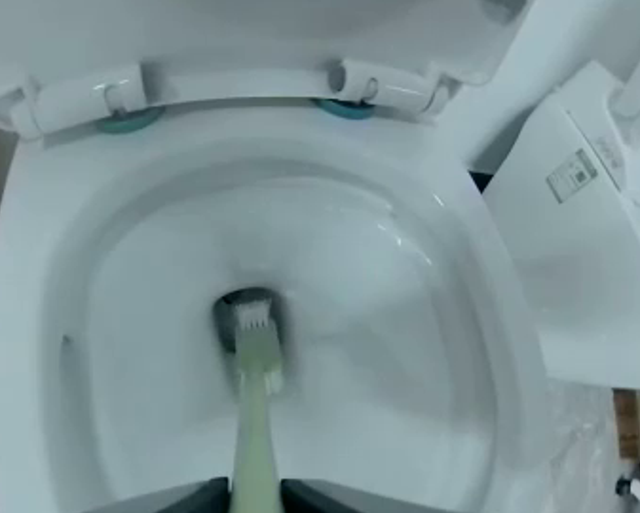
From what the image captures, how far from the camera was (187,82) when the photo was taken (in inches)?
6.83

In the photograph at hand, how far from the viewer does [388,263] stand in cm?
27.2

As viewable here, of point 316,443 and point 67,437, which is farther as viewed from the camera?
point 316,443

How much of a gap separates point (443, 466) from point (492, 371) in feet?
0.274

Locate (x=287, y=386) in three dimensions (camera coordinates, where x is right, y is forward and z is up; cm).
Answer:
(-3.2, 29.6, -14.4)

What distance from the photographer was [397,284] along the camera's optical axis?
268 millimetres

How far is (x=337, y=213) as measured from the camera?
0.272 metres

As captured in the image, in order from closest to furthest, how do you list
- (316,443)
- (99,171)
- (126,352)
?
(99,171) < (126,352) < (316,443)

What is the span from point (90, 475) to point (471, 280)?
0.934 ft

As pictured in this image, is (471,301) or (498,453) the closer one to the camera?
(498,453)

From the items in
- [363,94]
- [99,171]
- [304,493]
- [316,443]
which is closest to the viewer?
[304,493]

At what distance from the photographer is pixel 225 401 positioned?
25.3 cm

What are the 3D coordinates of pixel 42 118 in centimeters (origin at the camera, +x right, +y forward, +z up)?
(-15.9, 12.7, 10.0)

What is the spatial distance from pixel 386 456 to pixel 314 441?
71mm

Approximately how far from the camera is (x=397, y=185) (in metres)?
0.235

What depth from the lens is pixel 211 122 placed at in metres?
0.194

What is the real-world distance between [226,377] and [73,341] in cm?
17.9

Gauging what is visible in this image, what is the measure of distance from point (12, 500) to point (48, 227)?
15.4 centimetres

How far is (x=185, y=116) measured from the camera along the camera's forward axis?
188 mm

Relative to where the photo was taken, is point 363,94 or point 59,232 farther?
point 363,94

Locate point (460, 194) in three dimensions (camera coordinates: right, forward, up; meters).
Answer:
(0.111, 0.234, 0.052)

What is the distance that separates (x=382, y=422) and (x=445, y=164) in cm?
22.4

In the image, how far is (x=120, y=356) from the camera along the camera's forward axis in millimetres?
172
